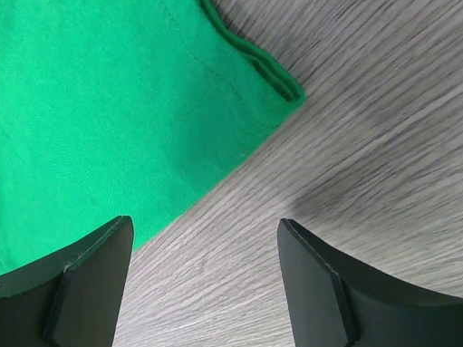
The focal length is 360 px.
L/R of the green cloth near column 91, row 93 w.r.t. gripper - left
